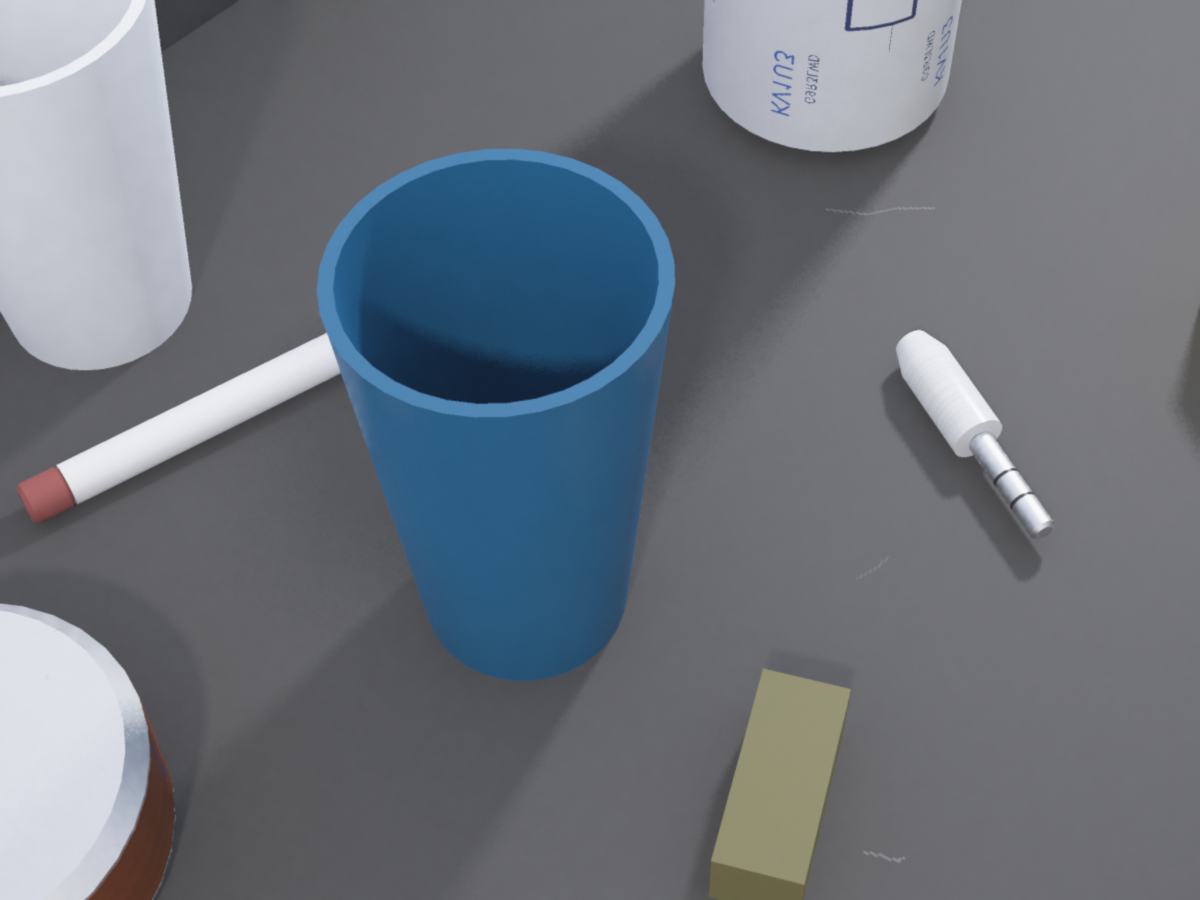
The block @ column 779, row 790 sits 40.1 cm from the camera.
From the viewpoint of this photo, the cup @ column 501, row 326 is 41.5 cm away.
The actual distance between the plug @ column 967, row 423 and the cup @ column 501, row 326 is close to 12.0 cm.
Between the pen @ column 177, row 430 and the block @ column 779, row 790, the distance is 17.3 cm.
